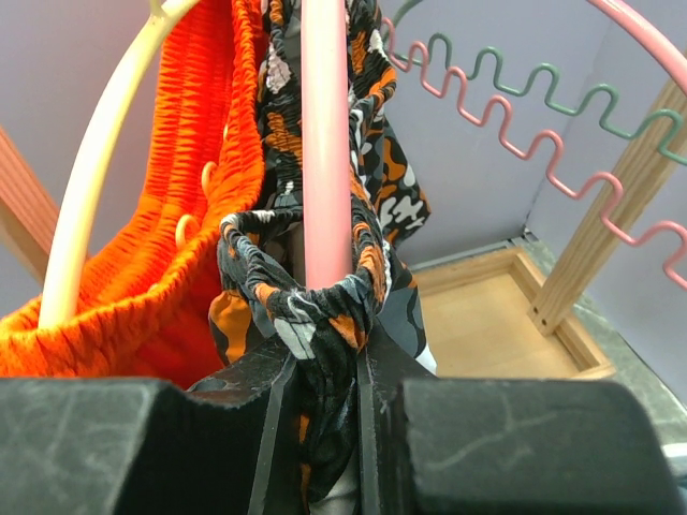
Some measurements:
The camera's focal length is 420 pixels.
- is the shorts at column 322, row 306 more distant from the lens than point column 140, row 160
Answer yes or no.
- no
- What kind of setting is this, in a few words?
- A clothes rack near plain walls
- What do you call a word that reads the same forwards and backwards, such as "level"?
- A word that reads the same in both directions is called a palindrome.
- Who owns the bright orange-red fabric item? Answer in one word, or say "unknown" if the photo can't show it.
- Unknown
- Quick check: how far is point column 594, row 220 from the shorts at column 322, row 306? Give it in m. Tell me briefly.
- Approximately 0.496 meters.
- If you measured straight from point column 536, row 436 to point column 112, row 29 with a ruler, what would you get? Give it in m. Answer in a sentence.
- My estimate is 0.470 meters.
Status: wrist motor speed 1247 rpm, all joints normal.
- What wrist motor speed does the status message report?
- The reported wrist motor speed is 1247 rpm.
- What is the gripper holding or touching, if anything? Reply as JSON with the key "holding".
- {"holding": "patterned fabric in black, orange, grey and white"}
